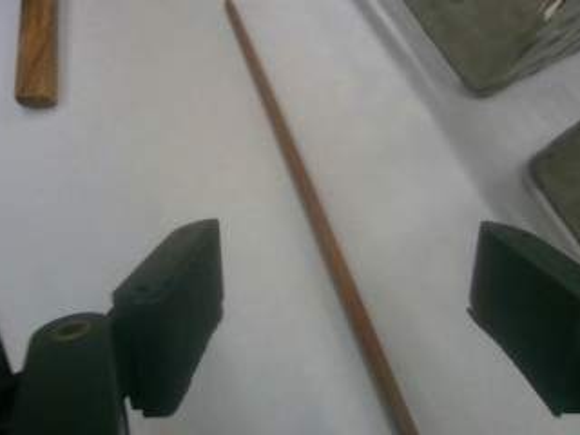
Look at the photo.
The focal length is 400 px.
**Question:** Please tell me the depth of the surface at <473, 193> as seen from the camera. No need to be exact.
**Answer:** 18 cm.

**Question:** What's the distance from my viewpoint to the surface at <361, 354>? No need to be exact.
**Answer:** 17 cm.

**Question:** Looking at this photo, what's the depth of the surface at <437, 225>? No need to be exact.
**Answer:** 18 cm.

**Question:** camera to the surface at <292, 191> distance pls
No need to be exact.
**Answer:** 18 cm.

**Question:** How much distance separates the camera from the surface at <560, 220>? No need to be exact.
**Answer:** 17 cm.

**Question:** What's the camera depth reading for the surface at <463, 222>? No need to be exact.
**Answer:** 18 cm.

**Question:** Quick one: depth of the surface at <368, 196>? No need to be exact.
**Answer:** 18 cm.

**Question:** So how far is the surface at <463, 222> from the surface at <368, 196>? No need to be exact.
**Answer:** 4 cm.

